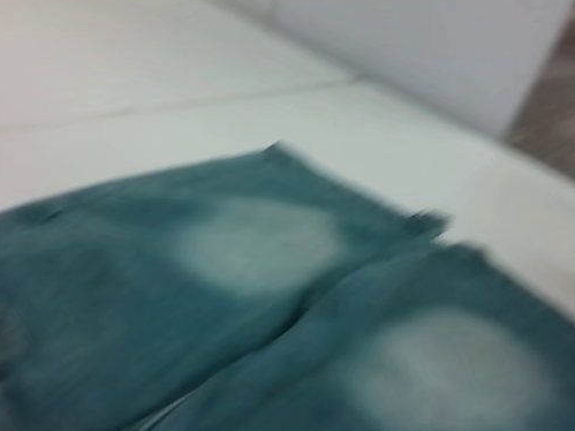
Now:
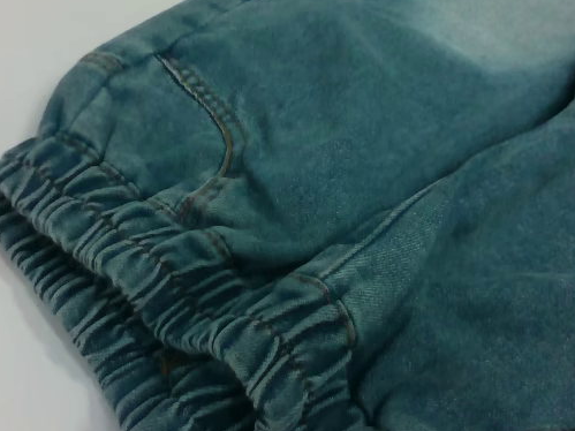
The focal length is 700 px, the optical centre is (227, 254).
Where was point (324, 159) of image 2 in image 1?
[83, 368]
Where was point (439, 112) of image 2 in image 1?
[190, 328]
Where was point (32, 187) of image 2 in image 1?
out of view
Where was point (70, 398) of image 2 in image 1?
out of view
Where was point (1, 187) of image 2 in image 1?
out of view
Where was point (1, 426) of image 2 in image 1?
out of view
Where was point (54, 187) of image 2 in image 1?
out of view
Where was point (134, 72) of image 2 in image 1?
out of view
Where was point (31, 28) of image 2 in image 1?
out of view
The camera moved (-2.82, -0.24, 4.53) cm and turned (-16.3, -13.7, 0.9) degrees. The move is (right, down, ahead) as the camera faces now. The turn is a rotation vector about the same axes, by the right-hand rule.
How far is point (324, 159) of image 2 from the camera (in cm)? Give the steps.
In image 1: (83, 368)
Lens distortion: small
Corrected for the turn = (83, 368) rotated by (16.3, 13.7, -0.9) degrees = (254, 167)
Parallax in x = 254 − 324 = -70 px
Pixels from centre = 254 − 227 = 27 px
Depth = (focal length × move right − pixels from centre × move ahead) / parallax = (700 × (-2.82) − 27 × 4.53) / (-70) = (-1974 − 122.31) / (-70) = -2096.31 / (-70) = 29.9 cm
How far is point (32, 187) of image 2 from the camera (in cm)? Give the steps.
In image 1: out of view, so can't triangulate
Estimated depth ≈ 27.0 cm
